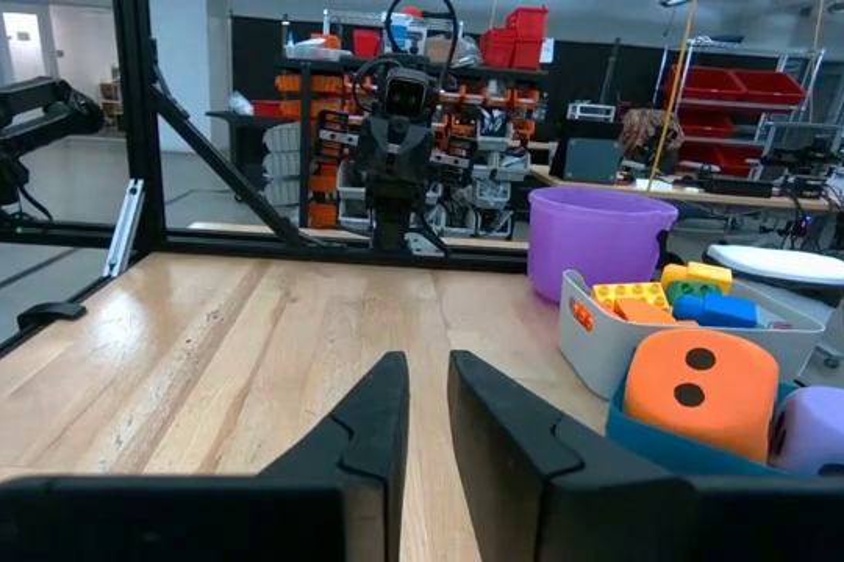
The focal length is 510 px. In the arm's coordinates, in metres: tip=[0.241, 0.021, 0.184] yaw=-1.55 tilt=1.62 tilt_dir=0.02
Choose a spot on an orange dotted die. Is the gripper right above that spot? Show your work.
Orange dotted die: at (702, 375)
Spot straight below the gripper: below the image
Error right in the image ≈ 0.202 m
Error up in the image ≈ 0.191 m
Image right, in the arm's axes = (cos(yaw), sin(yaw)) = (cos(-1.55), sin(-1.55)) = (0.021, -1.000)
Image up, in the arm's axes = (-sin(yaw), cos(yaw)) = (1.000, 0.021)
Move = error right × image right + error up × image up = 0.202 × (0.021, -1.000) + 0.191 × (1.000, 0.021) = (0.195, -0.198) m
New position = tip + move = (0.241, 0.021) + (0.195, -0.198) = (0.436, -0.177) m
Length of the move = √(0.195² + (-0.198)²) = 0.278 m
Lined up (within 0.02 m)? 0.278 ≥ 0.02, so no
